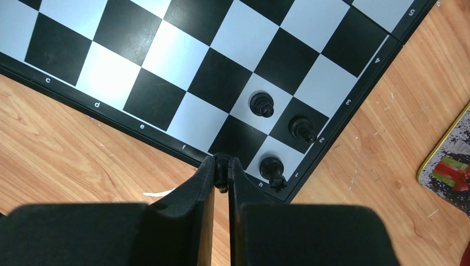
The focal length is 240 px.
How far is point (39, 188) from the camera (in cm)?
18.9
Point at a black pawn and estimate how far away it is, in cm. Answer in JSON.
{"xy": [261, 102], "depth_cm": 15.4}
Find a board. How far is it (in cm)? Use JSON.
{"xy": [161, 65], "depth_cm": 14.9}
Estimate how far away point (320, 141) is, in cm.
17.1
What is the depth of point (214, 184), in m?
0.13
